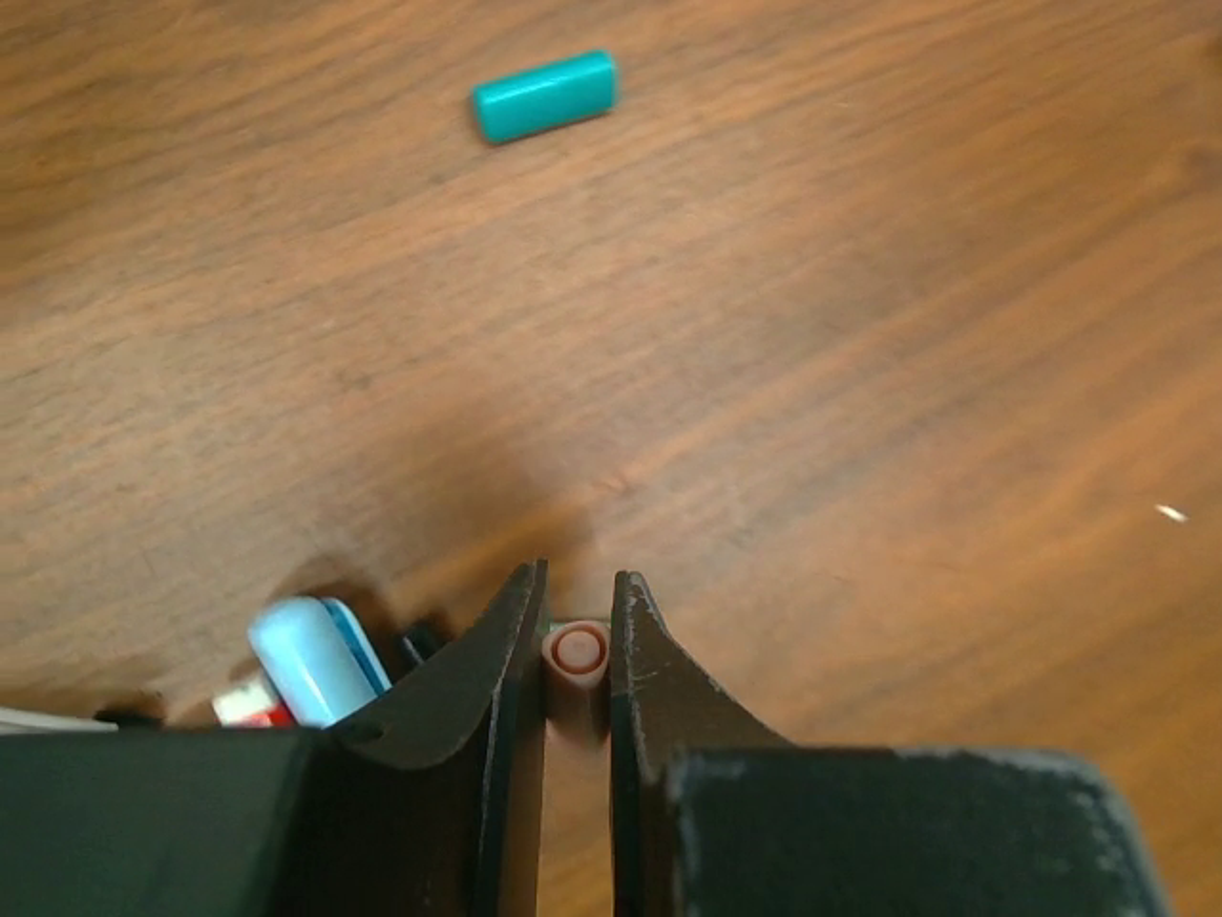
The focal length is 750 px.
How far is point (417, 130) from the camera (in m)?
0.161
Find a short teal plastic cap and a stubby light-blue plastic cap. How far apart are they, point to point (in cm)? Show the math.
Short teal plastic cap: at (547, 96), depth ≈ 15.8 cm
Stubby light-blue plastic cap: at (316, 660), depth ≈ 14.9 cm
Difference across the image ≈ 12.6 cm
Depth difference = 15.8 − 14.9 = 0.9 cm
Straight-line distance = √(difference across the image² + depth difference²) = √(12.6² + 0.9²) = 12.6 cm
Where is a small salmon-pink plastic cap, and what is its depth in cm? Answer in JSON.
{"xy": [577, 656], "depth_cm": 12.1}
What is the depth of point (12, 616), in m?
0.154
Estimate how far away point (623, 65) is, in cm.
16.9
